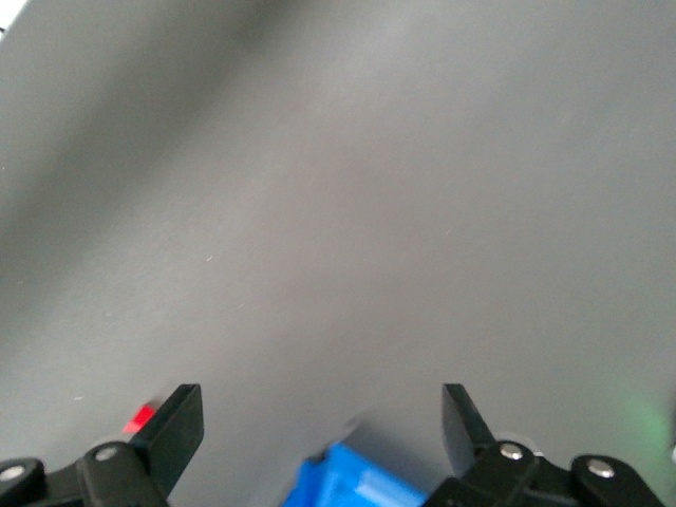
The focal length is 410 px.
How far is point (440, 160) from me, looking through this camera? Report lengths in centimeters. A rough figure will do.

49 cm

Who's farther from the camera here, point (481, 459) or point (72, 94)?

point (72, 94)

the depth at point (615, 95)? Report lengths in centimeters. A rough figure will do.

48 cm

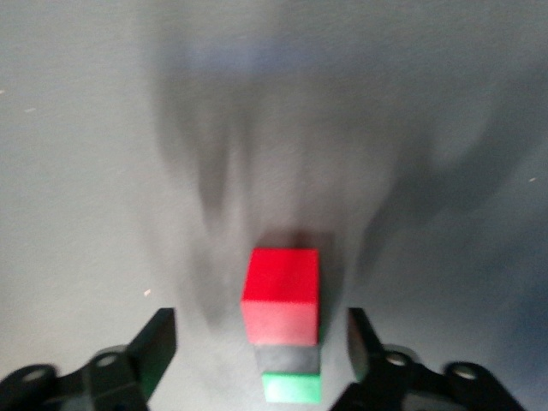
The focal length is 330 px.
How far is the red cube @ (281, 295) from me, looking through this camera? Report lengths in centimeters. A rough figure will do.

15 cm

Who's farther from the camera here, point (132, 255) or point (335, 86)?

point (132, 255)

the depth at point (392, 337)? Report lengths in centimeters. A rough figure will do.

21 cm

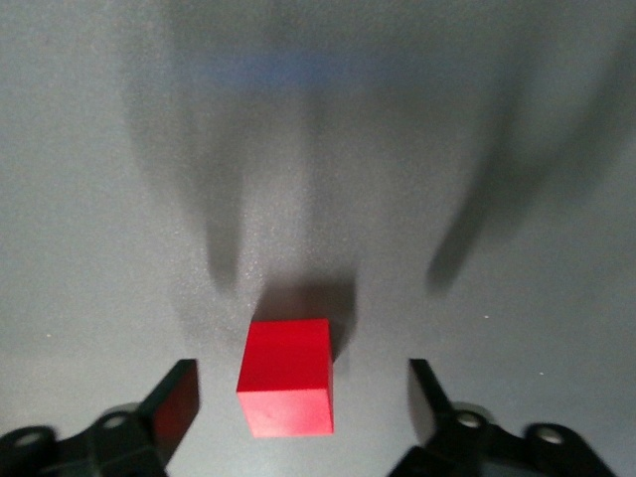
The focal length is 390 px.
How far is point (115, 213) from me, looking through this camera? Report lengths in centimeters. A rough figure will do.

14 cm

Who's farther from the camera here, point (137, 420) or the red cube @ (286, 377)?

the red cube @ (286, 377)

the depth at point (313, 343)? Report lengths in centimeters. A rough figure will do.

16 cm

